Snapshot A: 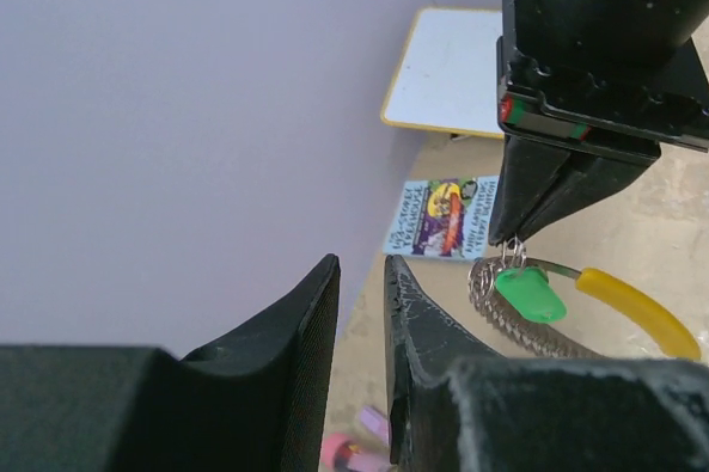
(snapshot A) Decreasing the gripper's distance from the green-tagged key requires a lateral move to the right.
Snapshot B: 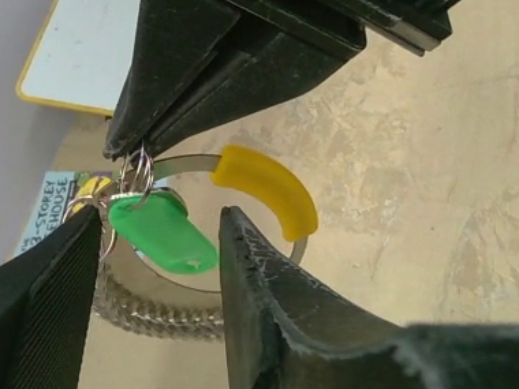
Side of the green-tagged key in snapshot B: left.
